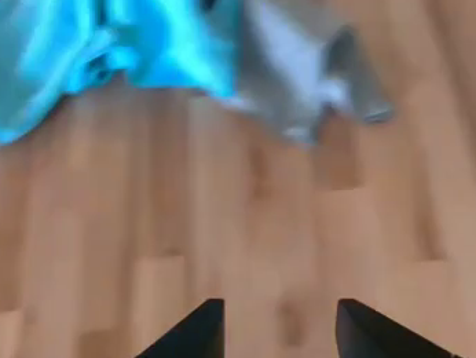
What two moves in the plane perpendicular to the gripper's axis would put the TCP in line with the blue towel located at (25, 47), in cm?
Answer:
Left: 20cm and up: 8cm
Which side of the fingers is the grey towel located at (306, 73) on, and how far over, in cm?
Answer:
Right: 4cm
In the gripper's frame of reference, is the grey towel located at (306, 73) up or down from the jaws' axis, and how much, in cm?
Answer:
Up: 6cm
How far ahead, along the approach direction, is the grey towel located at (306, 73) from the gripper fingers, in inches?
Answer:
11in
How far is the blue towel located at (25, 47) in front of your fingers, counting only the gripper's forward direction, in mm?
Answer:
318mm
